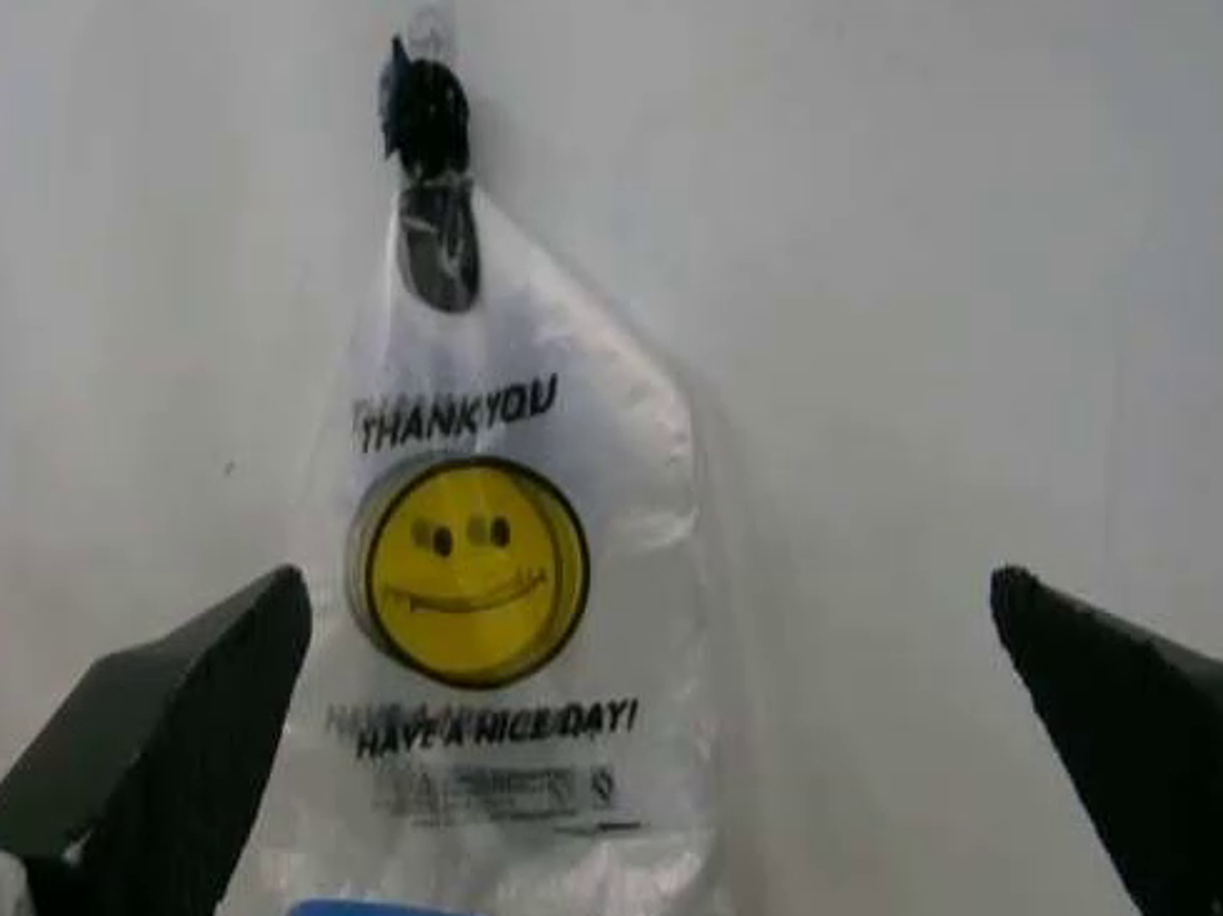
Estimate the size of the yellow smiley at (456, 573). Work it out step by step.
True span ~ 16.7 cm
Opposite edges: (351, 573), (586, 573)
Span in pixels = 586 - 351 = 235 px
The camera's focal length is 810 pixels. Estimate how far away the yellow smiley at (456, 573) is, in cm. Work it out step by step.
Depth = focal length * true span / span in pixels = 810 * 16.7 / 235 = 57.6 cm
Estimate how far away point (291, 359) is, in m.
0.63
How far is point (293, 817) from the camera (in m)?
0.60
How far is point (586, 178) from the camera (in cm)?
52.1
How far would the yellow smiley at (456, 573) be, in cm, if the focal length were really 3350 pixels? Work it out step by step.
Depth = focal length * true span / span in pixels = 3350 * 16.7 / 235 = 238.1 cm
